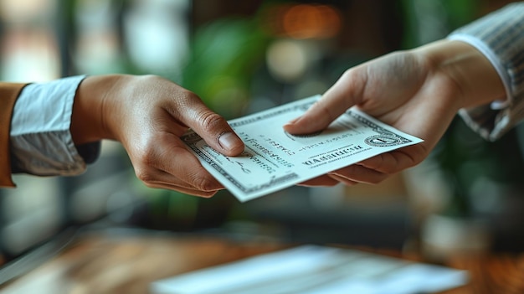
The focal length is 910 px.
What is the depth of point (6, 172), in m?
0.678
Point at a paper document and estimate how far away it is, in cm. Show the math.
Position in the image: (293, 152)
Endpoints: (201, 162), (422, 140)
Size in pixels = √((422 − 201)² + (162 − 140)²) = 222 px
Real size ≈ 16.0 cm
Depth = focal length × real size / size in pixels = 910 × 16.0 / 222 = 65.6 cm
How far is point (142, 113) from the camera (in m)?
0.647
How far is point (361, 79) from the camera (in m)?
0.721
